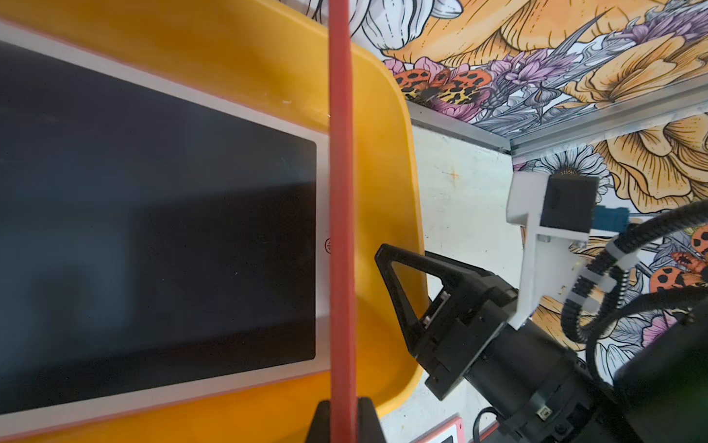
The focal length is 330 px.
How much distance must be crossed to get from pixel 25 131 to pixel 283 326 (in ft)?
0.59

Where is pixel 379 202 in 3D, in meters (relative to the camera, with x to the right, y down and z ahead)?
(0.022, -0.016, 0.289)

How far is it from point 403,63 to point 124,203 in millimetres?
298

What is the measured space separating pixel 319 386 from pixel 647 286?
0.58 m

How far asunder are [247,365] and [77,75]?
0.19 meters

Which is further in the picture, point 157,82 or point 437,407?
point 437,407

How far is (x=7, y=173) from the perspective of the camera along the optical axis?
0.15m

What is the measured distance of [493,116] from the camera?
0.54 m

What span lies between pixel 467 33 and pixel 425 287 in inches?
9.30

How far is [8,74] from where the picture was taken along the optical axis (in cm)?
16.1

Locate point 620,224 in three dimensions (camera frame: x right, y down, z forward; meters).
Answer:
(0.156, 0.002, 0.194)

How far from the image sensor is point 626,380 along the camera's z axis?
0.17m

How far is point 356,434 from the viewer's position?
0.248ft

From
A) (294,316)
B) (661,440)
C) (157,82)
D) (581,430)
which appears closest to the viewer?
(661,440)

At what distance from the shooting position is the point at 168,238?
200 millimetres

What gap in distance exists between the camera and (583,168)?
59.4 centimetres

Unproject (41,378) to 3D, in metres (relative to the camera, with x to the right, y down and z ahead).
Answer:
(-0.154, 0.072, 0.154)

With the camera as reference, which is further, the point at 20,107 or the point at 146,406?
the point at 146,406

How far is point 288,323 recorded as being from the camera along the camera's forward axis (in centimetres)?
24.5

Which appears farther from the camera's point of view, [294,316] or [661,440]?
[294,316]

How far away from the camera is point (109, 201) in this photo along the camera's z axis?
0.595 feet

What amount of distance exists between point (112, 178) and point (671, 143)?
0.71 m

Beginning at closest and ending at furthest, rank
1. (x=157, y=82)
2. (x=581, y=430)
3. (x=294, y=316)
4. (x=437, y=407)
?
(x=581, y=430) < (x=157, y=82) < (x=294, y=316) < (x=437, y=407)
